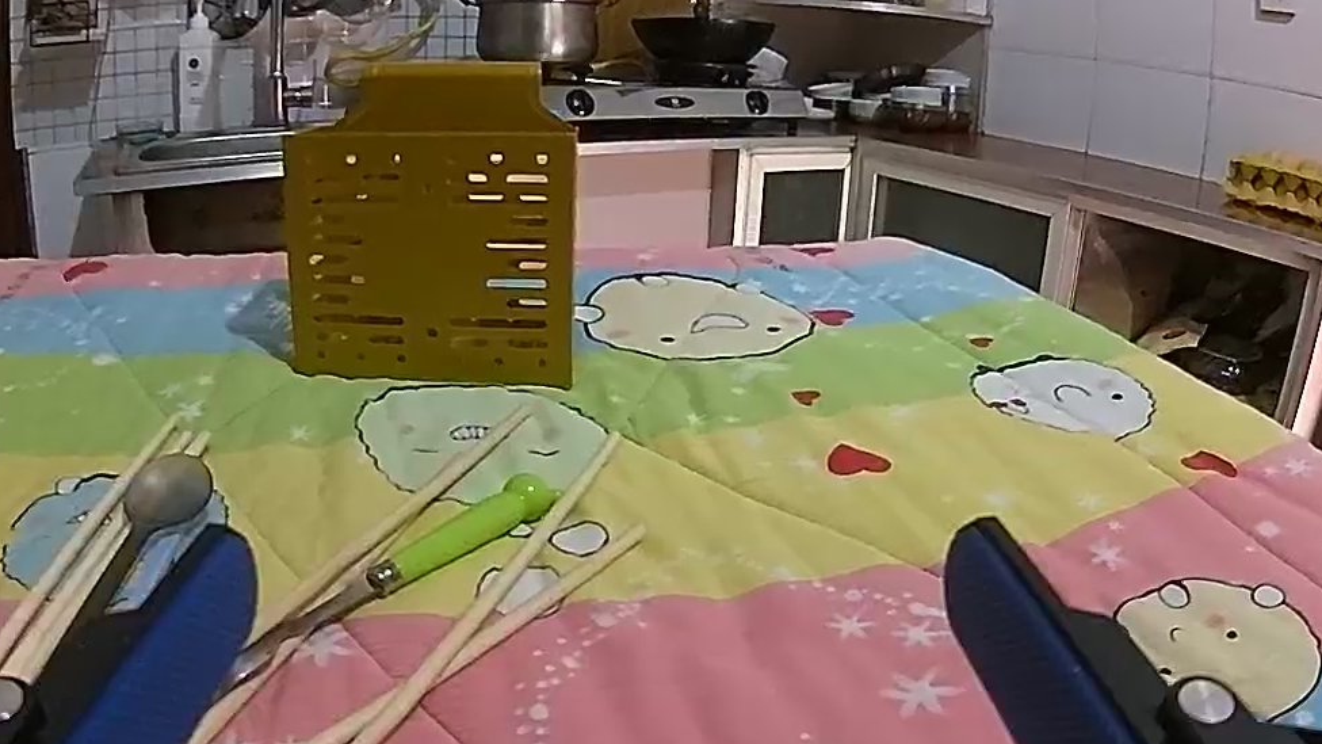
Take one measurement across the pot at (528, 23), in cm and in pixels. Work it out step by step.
Physical span ≈ 23.6 cm
Edges: (478, 19), (598, 28)
Apparent span = √((598 − 478)² + (28 − 19)²) = 120 px
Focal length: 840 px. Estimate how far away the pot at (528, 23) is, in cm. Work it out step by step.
Distance from the camera = focal length × physical span ÷ apparent span = 840 × 23.6 ÷ 120 = 165.2 cm
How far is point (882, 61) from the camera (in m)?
2.319
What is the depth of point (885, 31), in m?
2.301
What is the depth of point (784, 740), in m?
0.195
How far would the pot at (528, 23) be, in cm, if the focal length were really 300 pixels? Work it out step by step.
Distance from the camera = focal length × physical span ÷ apparent span = 300 × 23.6 ÷ 120 = 59.0 cm
